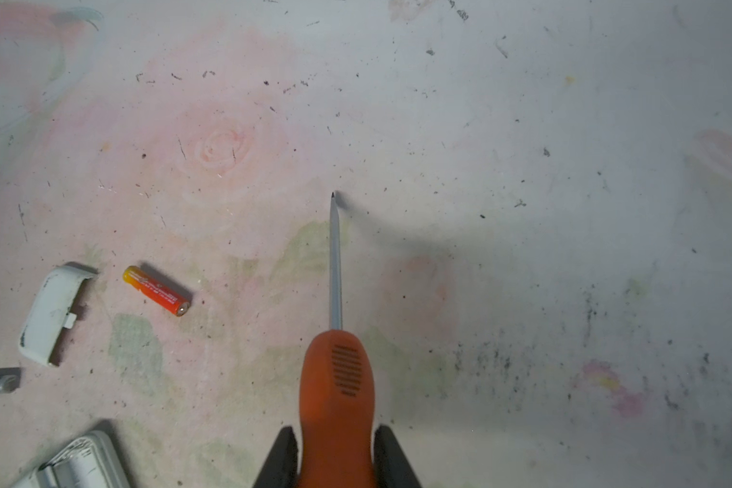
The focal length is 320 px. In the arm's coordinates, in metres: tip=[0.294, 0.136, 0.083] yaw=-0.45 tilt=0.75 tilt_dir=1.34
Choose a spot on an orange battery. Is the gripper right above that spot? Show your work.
Orange battery: at (155, 289)
Spot straight below the gripper: (328, 444)
Offset right in the image ≈ -0.113 m
Offset up in the image ≈ 0.057 m
Image right, in the arm's axes = (cos(yaw), sin(yaw)) = (cos(-0.45), sin(-0.45)) = (0.900, -0.435)
Image up, in the arm's axes = (-sin(yaw), cos(yaw)) = (0.435, 0.900)
Move = offset right × image right + offset up × image up = -0.113 × (0.900, -0.435) + 0.057 × (0.435, 0.900) = (-0.077, 0.100) m
Target = tip + move = (0.294, 0.136) + (-0.077, 0.100) = (0.217, 0.236) m
Distance to move = √((-0.077)² + 0.100²) = 0.126 m
Lined up (within 0.02 m)? 0.126 ≥ 0.02, so no
